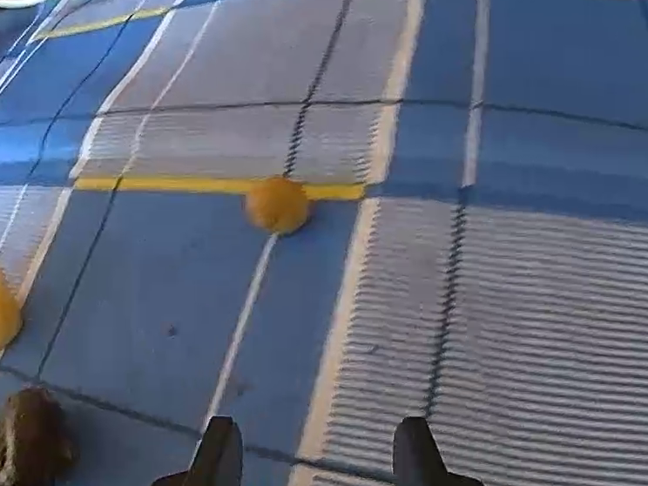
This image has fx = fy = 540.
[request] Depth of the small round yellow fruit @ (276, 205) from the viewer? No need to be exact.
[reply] Its depth is about 8 in.
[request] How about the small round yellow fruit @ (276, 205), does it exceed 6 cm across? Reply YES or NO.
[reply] NO
